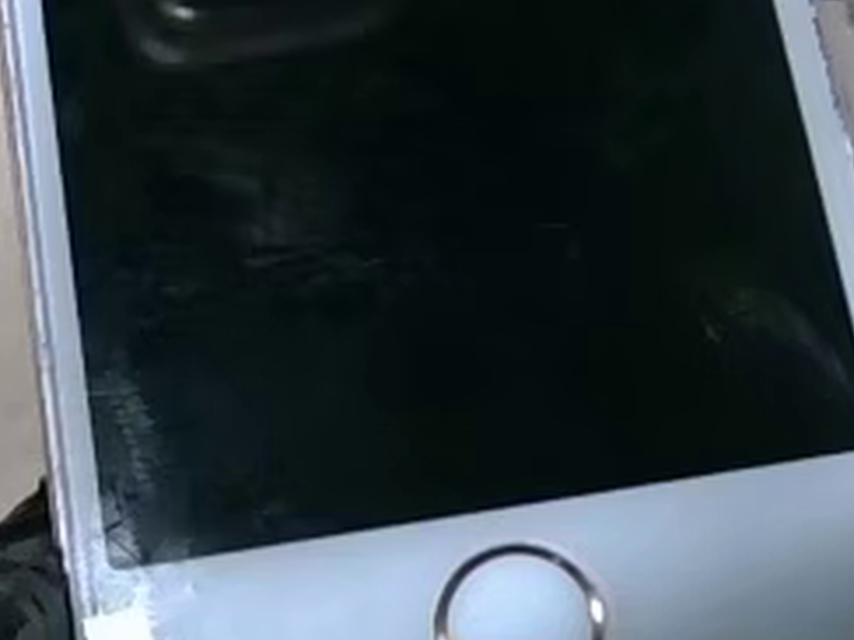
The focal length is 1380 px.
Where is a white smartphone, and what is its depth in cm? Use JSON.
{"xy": [484, 435], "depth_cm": 8.7}
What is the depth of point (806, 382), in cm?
8.8
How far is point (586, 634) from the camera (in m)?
0.085
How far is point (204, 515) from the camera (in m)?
0.086
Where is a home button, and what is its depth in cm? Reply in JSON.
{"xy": [523, 613], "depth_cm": 8.5}
